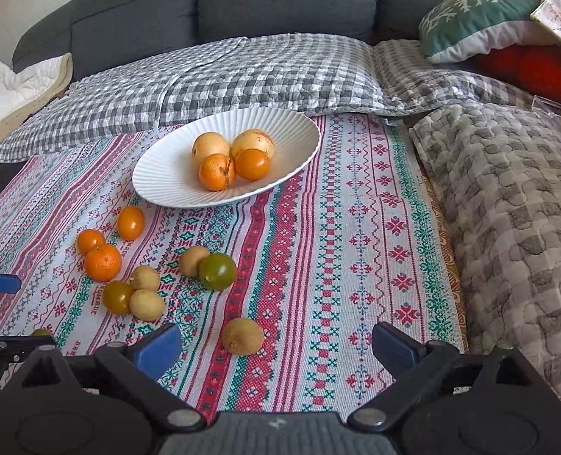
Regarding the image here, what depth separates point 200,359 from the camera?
0.199 m

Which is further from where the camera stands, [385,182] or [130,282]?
[385,182]

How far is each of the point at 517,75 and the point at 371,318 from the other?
49.7cm

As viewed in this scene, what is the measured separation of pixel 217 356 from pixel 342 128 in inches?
13.29

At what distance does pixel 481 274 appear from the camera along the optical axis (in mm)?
205

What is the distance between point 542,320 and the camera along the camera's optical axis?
135 millimetres

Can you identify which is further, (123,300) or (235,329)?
(123,300)

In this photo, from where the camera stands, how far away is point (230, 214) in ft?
1.011

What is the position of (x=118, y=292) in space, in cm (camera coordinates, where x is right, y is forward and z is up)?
(-13.1, 22.7, -5.1)

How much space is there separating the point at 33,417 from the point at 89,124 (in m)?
0.627

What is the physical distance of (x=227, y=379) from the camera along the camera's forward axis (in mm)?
186

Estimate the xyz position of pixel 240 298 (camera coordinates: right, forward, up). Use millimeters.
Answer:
(-30, 231, -53)

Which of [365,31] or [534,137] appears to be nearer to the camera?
[534,137]

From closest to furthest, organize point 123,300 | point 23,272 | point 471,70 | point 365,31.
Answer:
point 123,300, point 23,272, point 471,70, point 365,31

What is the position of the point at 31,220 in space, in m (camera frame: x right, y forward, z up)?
(-0.378, 0.372, 0.019)

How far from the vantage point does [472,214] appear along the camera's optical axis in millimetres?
242

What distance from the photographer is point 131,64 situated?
87.0cm

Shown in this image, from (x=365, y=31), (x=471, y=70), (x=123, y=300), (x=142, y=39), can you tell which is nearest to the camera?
(x=123, y=300)

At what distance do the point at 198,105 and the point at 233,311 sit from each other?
376mm

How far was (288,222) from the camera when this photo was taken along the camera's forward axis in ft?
0.945

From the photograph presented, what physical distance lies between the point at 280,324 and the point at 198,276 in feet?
0.270

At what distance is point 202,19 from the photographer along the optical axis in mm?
845

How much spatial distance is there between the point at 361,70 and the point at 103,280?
0.515m
